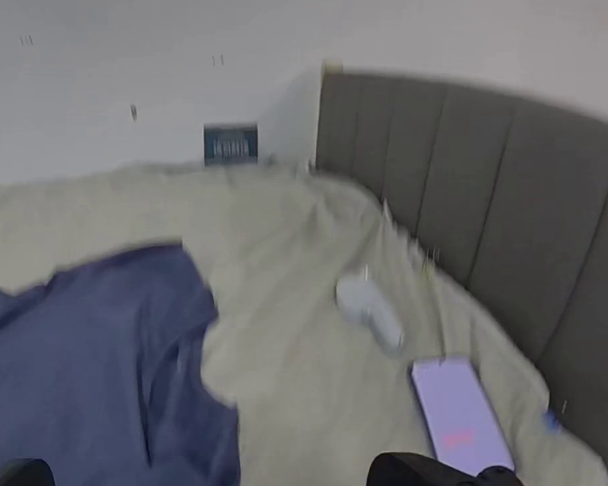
* **3D dist the spot at x=307, y=133 to the spot at x=348, y=170:** 39.1 centimeters
* **3D dist the spot at x=175, y=183 to the spot at x=433, y=330:** 72.8 centimeters
* **3D dist the spot at x=524, y=219 to the spot at x=412, y=437:** 28.1 centimeters
